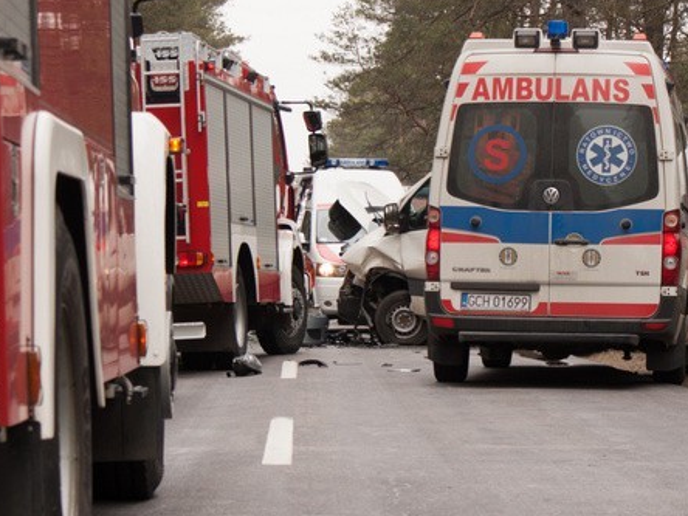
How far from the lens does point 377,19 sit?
262 feet

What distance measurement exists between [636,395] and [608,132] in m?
2.39

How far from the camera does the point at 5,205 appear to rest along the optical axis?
4436 mm

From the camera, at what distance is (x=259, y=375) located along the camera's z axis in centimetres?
1873

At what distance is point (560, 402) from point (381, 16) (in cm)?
6594

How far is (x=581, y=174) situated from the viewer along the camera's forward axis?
16.3 m

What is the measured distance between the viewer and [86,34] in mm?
6520

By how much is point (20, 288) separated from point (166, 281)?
12.9ft

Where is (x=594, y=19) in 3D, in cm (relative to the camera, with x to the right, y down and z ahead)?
(572, -545, 4190)

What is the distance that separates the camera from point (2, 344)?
4411mm

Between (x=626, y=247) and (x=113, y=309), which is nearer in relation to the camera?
(x=113, y=309)

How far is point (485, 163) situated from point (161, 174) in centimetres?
839

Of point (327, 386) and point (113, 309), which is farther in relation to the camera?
point (327, 386)

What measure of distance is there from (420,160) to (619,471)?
57915 millimetres

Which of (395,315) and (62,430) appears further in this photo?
(395,315)

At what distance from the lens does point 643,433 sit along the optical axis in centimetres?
1231

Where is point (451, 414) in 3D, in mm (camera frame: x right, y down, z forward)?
(808, 1174, 13688)

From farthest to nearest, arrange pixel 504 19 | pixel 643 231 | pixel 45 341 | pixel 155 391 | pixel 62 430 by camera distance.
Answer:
pixel 504 19
pixel 643 231
pixel 155 391
pixel 62 430
pixel 45 341

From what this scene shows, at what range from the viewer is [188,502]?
29.3ft

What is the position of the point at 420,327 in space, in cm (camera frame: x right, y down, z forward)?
(102, 93, 2436)

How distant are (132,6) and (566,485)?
3454 mm

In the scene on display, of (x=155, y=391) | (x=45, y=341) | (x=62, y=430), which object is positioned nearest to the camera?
(x=45, y=341)

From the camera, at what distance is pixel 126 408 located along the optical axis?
843 cm
